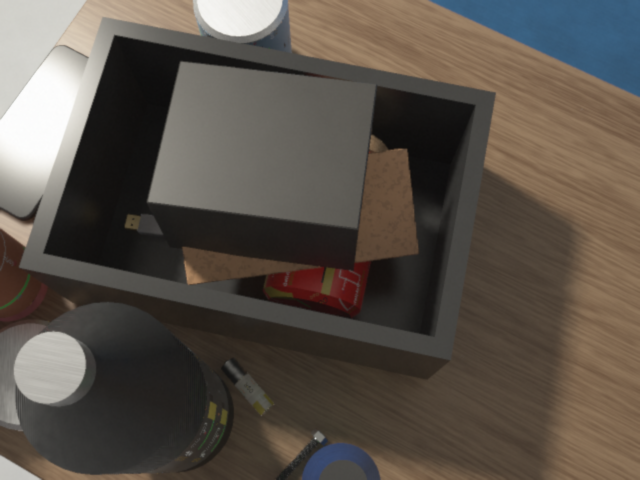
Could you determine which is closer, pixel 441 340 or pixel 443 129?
pixel 441 340

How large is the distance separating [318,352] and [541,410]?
0.185 m

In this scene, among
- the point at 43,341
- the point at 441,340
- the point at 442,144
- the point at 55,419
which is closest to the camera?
the point at 43,341

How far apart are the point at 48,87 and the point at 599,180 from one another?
1.617 ft

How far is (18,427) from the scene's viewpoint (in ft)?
1.948

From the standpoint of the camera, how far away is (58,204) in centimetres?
55.1

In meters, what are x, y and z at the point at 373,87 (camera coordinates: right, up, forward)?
(0.036, 0.103, 0.530)

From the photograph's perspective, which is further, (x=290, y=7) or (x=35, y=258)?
(x=290, y=7)

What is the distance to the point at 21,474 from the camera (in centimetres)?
143.7

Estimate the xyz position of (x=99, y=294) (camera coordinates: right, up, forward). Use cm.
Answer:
(-16.2, -4.0, 57.7)

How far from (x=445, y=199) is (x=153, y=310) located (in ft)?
0.844

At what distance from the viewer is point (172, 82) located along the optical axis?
0.647 meters

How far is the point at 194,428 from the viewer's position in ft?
1.504

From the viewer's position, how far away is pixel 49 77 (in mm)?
703

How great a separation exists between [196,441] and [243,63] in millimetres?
277

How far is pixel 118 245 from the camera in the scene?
66.5cm

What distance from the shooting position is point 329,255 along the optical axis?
0.545m
